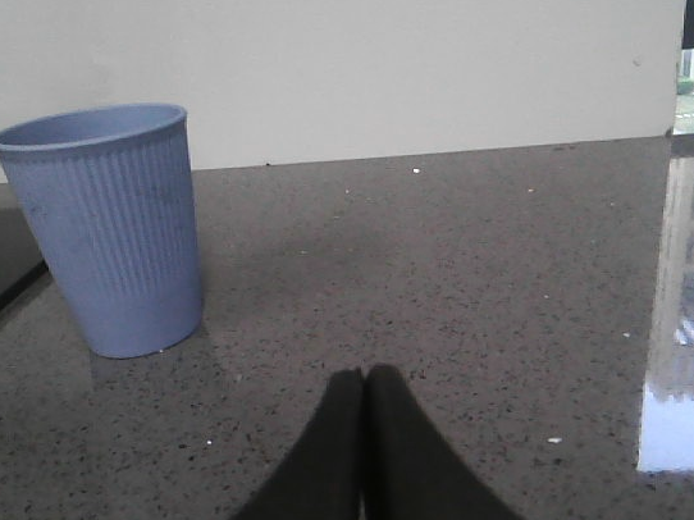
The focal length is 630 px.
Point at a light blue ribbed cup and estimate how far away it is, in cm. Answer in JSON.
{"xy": [110, 224], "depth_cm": 26.3}
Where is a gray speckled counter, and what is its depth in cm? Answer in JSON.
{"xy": [493, 310], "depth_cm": 30.8}
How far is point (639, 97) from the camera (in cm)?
55.2
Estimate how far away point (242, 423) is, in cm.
24.6
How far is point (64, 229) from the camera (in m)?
0.26
